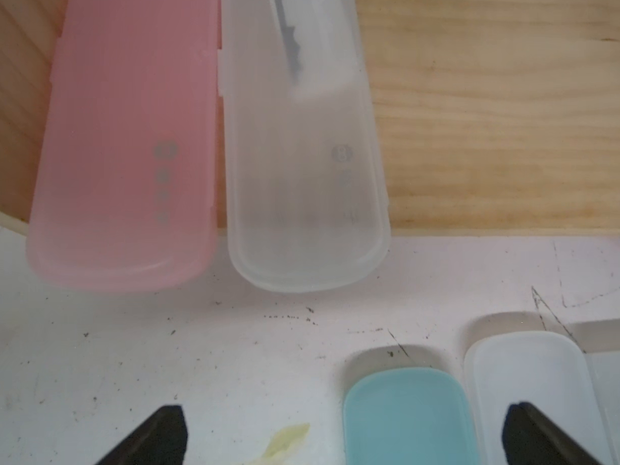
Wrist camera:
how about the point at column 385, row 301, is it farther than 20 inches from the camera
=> nope
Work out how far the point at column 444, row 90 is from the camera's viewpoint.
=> ~7.8 inches
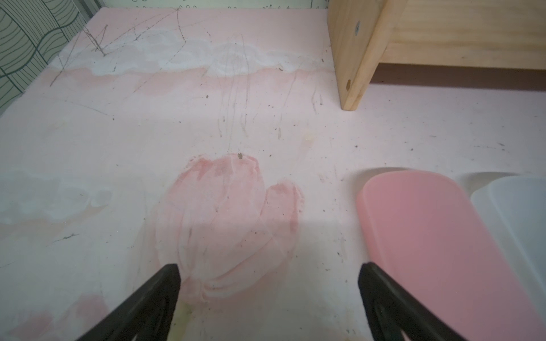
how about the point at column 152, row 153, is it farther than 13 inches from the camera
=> nope
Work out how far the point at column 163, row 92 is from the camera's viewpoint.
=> ~8.6 inches
